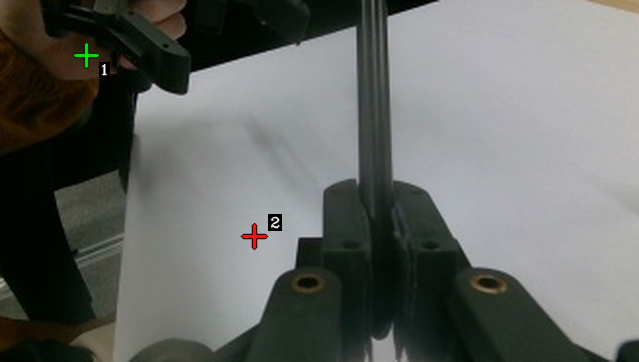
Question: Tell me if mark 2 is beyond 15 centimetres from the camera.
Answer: Yes

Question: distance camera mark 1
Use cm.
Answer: 29.1 centimetres

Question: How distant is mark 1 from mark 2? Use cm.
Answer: 16.9 centimetres

